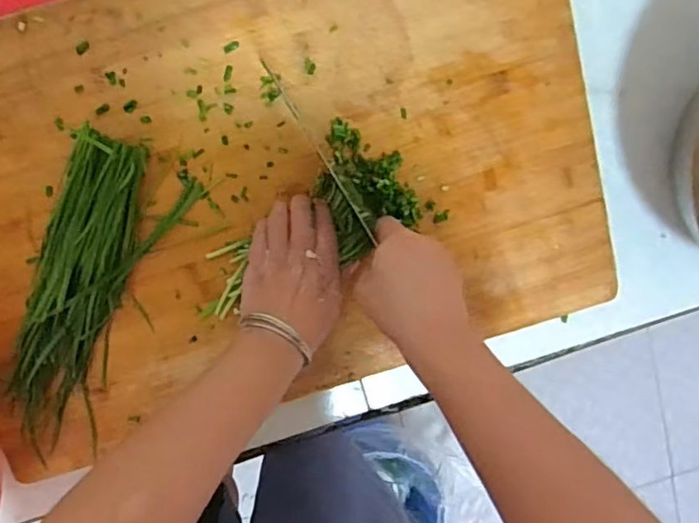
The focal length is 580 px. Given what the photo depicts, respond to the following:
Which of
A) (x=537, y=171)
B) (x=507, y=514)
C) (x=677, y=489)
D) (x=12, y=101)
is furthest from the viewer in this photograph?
(x=677, y=489)

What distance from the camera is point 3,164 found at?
1.429 feet

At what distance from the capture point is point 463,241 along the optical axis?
525mm

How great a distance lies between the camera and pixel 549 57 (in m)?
0.507

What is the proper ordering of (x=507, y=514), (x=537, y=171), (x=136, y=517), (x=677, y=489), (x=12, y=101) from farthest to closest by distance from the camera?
(x=677, y=489)
(x=537, y=171)
(x=12, y=101)
(x=507, y=514)
(x=136, y=517)

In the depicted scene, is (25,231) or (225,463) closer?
(225,463)

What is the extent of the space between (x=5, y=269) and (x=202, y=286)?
0.534ft

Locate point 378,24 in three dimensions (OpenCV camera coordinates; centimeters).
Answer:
(2.0, -18.9, 47.6)

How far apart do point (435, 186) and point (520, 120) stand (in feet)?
0.297

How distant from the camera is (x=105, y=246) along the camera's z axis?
44.1 centimetres

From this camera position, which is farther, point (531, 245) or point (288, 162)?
point (531, 245)

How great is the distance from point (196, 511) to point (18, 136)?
316mm

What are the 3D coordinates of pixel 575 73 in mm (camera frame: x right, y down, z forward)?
(184, -155, 514)

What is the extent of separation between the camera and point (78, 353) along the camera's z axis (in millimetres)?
462

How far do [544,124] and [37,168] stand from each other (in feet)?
1.383

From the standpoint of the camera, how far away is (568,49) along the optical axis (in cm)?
50.9

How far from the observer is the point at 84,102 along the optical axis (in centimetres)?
44.0

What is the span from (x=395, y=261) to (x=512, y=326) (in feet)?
0.600

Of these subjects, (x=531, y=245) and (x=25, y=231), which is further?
(x=531, y=245)

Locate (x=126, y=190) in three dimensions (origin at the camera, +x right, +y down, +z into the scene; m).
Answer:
(-0.173, -0.054, 0.433)

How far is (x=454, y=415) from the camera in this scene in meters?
0.374

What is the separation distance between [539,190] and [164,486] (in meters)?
0.386

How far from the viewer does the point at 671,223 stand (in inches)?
23.02
